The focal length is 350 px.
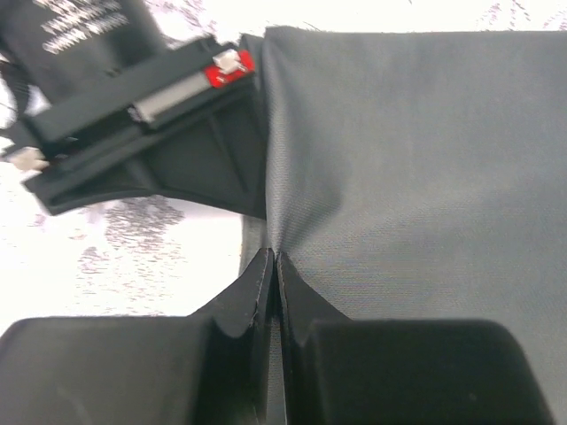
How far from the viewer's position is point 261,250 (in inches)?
5.68

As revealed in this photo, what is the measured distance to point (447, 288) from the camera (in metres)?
0.19

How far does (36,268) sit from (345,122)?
0.21 meters

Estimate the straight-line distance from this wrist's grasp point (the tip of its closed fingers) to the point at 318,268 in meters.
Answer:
0.04

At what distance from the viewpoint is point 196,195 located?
0.16m

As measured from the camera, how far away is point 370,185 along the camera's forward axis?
0.19 meters

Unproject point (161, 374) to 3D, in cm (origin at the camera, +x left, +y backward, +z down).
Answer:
(1.0, -3.0, 1.4)

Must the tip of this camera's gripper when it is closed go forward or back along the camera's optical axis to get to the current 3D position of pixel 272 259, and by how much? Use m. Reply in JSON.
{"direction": "back", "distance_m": 0.020}

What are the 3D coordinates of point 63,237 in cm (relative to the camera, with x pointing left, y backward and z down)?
(13.4, -21.7, 1.4)

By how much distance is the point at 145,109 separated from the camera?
0.421ft

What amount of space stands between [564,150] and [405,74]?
0.10 meters

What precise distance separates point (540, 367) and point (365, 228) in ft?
0.39

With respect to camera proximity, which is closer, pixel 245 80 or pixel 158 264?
pixel 245 80

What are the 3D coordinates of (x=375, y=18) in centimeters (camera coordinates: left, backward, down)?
(-6.0, -20.9, -12.0)

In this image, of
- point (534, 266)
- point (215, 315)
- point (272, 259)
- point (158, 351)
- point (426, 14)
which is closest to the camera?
point (158, 351)

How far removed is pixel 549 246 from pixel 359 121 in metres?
0.12

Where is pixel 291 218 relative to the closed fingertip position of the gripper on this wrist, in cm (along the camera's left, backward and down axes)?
(-0.9, -2.9, -1.7)

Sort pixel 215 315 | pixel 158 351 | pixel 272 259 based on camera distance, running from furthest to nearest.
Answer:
pixel 272 259 > pixel 215 315 > pixel 158 351

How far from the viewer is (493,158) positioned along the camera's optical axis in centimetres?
19.0

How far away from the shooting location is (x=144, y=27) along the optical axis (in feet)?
0.44

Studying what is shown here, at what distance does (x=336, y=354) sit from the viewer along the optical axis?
32mm

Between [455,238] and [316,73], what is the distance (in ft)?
0.39

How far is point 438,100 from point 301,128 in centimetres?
8.0

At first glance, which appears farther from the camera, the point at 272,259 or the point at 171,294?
the point at 171,294

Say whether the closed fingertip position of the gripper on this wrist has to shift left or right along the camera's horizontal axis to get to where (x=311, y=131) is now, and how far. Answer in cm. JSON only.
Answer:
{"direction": "right", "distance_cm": 2.0}

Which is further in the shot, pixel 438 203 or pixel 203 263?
pixel 203 263

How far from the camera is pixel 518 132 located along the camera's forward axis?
190 mm
